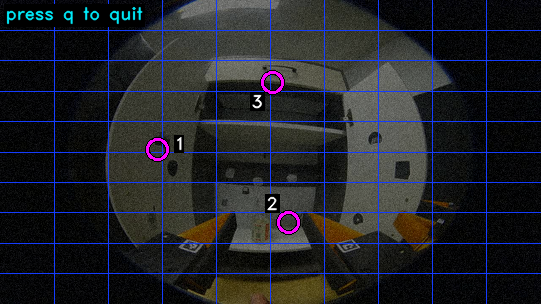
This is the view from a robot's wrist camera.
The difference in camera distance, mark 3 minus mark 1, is 0.20 m.
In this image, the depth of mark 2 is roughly 0.57 m.
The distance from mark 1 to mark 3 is 0.38 m.
